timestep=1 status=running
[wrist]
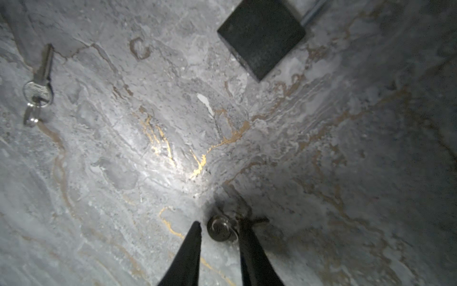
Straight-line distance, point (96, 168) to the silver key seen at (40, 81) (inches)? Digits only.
2.6
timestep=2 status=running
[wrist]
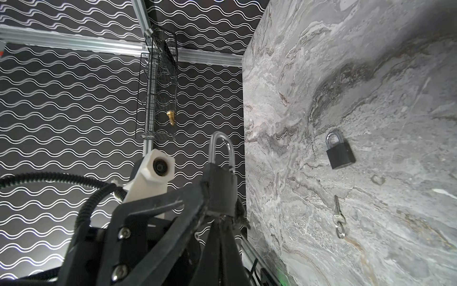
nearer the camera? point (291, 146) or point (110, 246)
point (110, 246)
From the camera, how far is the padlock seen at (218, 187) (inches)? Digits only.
4.1
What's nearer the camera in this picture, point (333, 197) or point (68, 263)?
point (68, 263)
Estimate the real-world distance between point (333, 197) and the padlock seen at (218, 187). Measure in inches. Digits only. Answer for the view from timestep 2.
9.1
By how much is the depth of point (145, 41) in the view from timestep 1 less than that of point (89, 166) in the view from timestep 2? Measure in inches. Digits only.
19.4
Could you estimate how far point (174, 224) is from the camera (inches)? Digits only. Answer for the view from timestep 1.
4.3
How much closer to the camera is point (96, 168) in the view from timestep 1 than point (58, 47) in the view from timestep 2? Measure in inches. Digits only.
20.6
